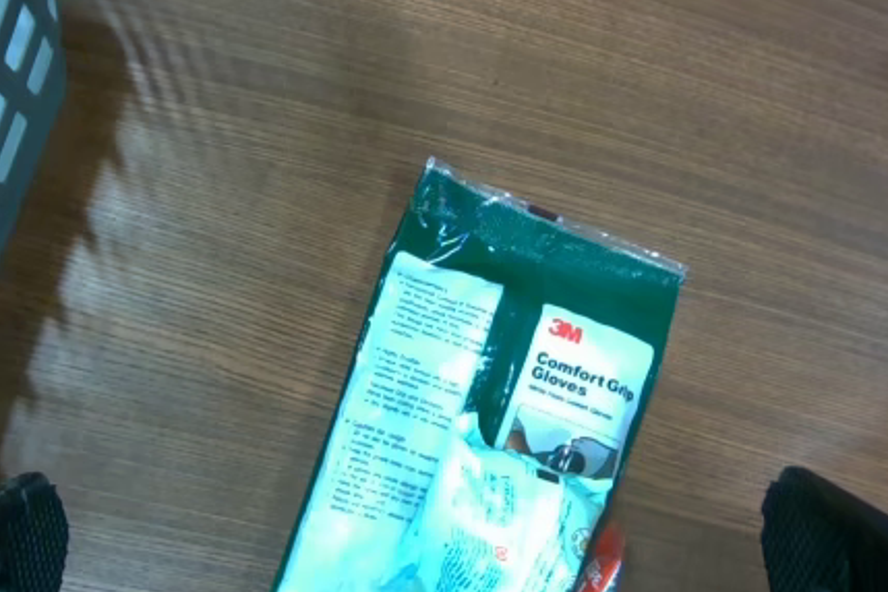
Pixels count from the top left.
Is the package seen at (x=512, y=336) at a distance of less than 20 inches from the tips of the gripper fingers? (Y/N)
Y

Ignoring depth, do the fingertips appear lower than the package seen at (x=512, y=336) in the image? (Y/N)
Y

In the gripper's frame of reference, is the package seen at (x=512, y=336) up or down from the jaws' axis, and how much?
3.4 inches down

